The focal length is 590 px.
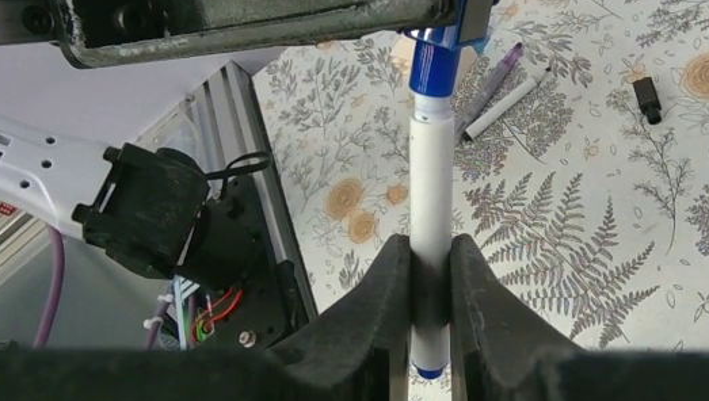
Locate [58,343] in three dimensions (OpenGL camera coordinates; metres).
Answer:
(-0.310, -0.151, -0.674)

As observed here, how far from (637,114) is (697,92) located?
0.132 feet

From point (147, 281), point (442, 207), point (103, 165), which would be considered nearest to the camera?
point (442, 207)

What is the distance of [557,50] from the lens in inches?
17.56

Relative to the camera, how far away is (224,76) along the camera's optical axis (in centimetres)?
74.6

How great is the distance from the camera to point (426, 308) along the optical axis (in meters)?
0.13

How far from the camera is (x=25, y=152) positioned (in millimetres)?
423

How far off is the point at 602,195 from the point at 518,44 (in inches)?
6.38

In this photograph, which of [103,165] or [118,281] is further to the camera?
[118,281]

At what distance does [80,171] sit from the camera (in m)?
0.43

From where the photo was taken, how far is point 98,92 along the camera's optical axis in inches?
29.42

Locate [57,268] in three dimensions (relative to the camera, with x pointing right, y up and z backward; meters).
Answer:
(-0.339, -0.078, -0.730)

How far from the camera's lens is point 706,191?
327 mm

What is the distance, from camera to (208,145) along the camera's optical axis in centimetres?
68.5

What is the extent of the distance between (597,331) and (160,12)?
29.6 cm

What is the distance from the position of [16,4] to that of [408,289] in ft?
0.33

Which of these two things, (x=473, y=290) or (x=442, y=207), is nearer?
(x=473, y=290)

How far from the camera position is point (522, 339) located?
0.260 feet

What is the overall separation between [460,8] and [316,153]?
473 millimetres

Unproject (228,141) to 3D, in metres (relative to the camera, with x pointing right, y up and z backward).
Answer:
(-0.135, 0.065, -0.664)

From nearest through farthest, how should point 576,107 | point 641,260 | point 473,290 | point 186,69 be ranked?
1. point 473,290
2. point 641,260
3. point 576,107
4. point 186,69

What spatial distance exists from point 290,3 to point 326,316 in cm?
5.8
